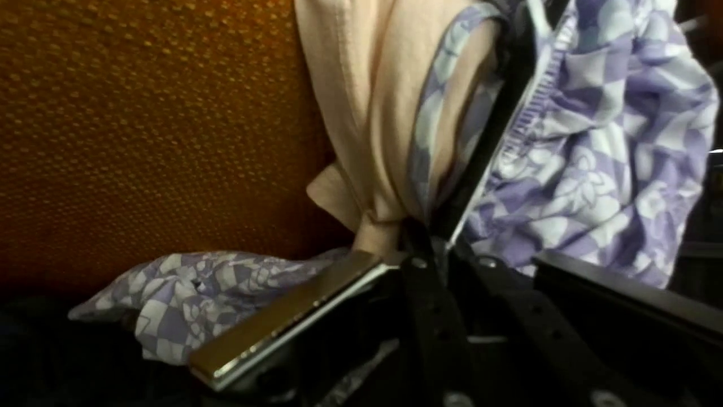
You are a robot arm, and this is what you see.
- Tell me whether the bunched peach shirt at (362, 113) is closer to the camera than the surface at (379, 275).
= No
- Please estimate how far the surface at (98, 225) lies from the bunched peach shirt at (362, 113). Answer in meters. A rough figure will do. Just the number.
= 0.18
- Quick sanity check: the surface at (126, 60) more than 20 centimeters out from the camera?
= No
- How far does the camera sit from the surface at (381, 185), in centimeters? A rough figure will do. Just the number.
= 16
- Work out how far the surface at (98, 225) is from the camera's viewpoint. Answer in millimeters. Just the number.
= 239
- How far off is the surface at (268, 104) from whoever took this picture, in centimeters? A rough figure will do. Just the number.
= 17
